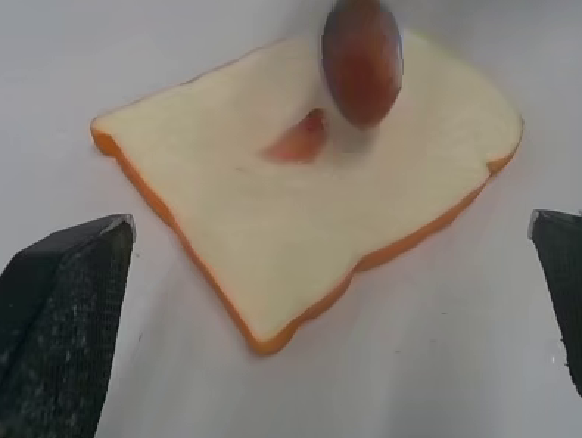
camera-to-spot at (124, 185) distance: 21.2 cm
estimated 3D distance, the spot at (124, 185) to the spot at (329, 412): 10.8 cm
distance from camera to the spot at (145, 328): 17.8 cm
farther one between the spot at (532, 177) and the spot at (383, 398): The spot at (532, 177)
viewer distance to the spot at (100, 387): 8.4 cm
depth reading for the spot at (329, 412): 16.3 cm
